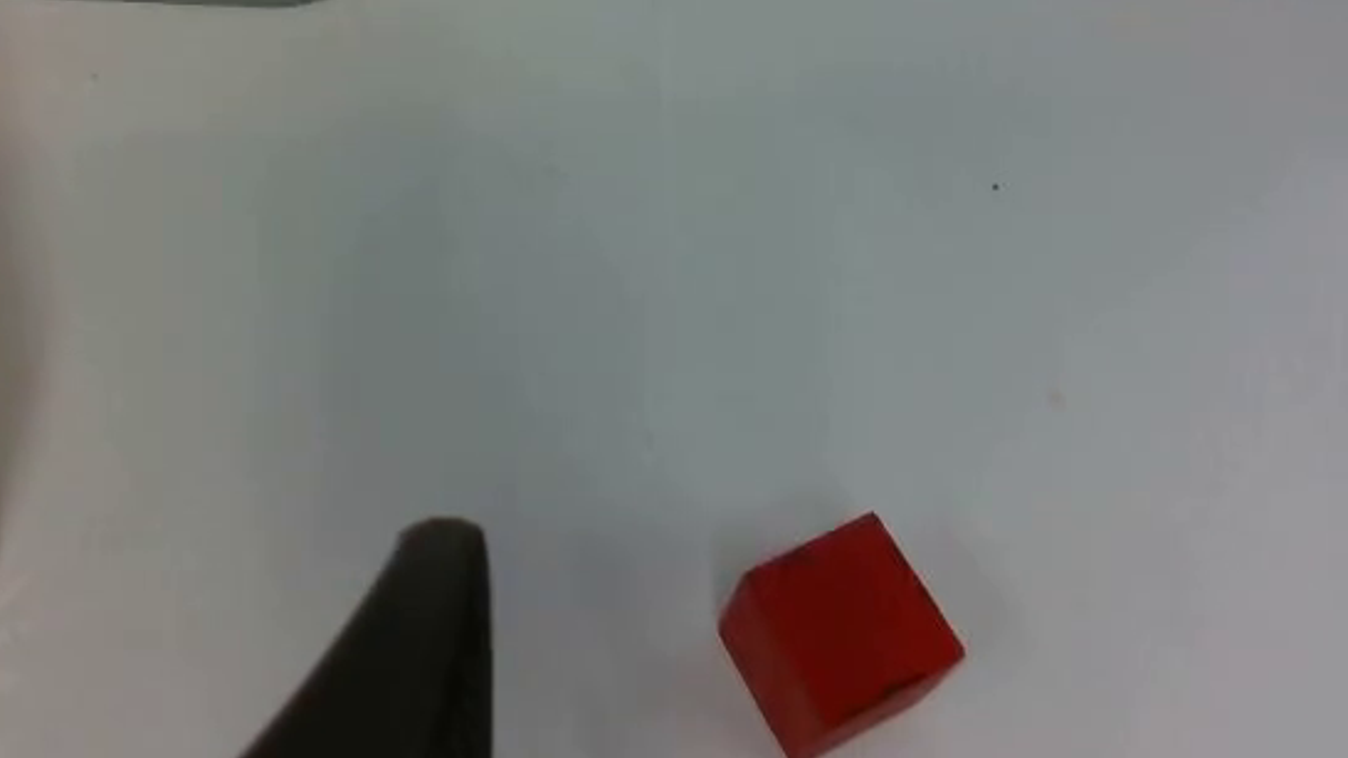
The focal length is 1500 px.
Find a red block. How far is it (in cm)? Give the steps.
Pixel: (840, 635)
Opposite edges: (747, 684), (921, 585)
Size in the image = sqrt((921 - 747)^2 + (684 - 585)^2) = 200 px
Real size ≈ 6.5 cm
Depth = focal length * real size / size in the image = 1500 * 6.5 / 200 = 48.8 cm
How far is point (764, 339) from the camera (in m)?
0.566
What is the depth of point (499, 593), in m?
0.501
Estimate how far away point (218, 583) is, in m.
0.496
